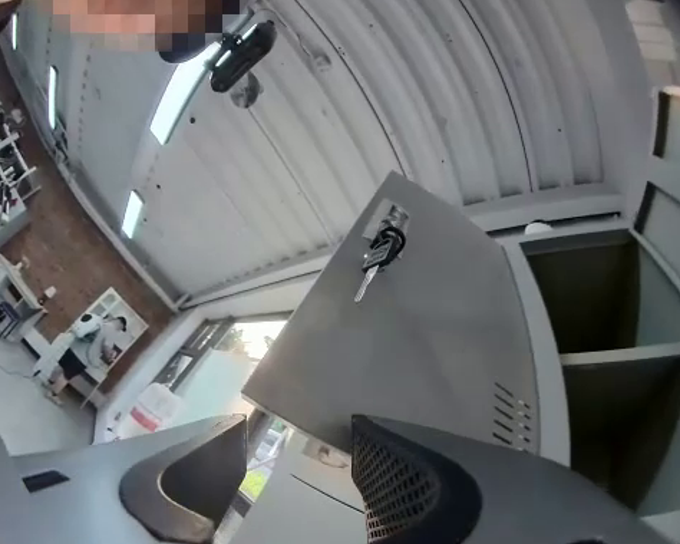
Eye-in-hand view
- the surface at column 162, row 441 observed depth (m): 0.05
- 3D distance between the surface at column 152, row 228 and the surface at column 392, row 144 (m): 3.46
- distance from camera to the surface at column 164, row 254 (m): 2.97
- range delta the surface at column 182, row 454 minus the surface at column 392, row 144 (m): -1.23
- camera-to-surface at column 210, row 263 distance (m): 2.62
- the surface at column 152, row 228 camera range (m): 2.64
